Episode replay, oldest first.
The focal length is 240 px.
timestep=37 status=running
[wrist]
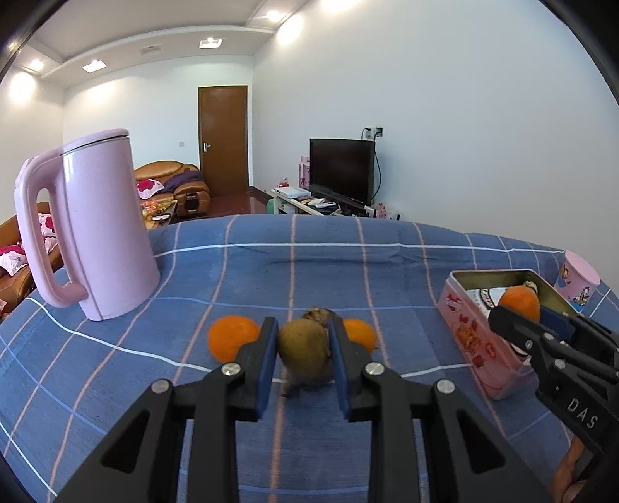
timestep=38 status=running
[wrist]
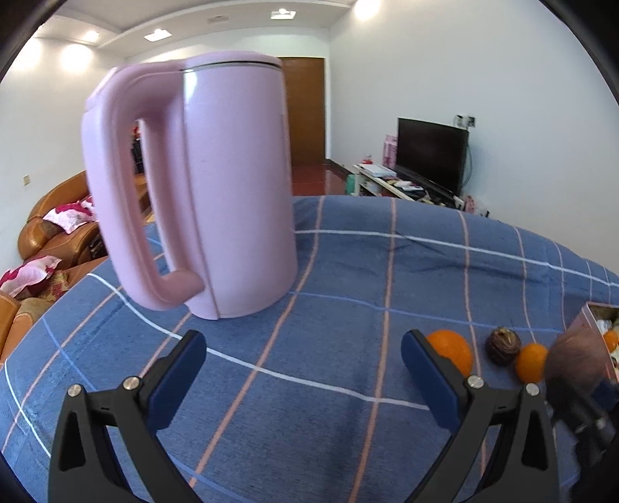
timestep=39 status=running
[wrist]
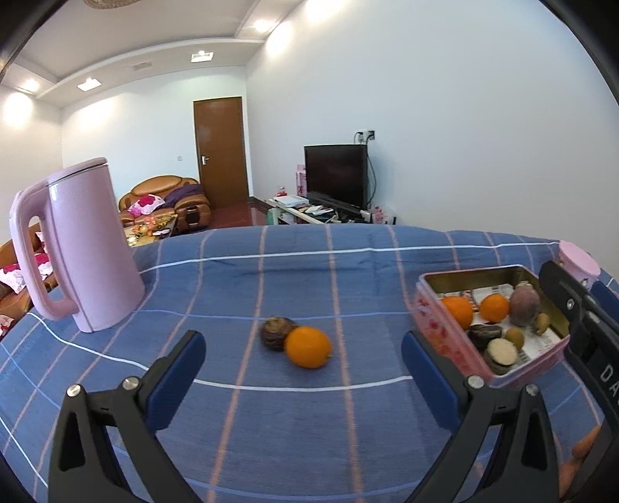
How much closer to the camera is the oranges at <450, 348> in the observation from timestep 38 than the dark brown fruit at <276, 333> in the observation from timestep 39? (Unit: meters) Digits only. 0.081
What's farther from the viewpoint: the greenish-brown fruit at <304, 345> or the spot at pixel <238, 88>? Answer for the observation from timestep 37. spot at pixel <238, 88>
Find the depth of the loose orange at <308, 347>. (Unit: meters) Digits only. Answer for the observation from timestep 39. 0.185
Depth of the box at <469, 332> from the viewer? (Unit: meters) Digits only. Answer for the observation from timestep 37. 0.186
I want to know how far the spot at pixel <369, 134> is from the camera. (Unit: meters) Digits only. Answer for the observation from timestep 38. 2.435
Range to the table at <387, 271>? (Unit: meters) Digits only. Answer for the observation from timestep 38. 0.241
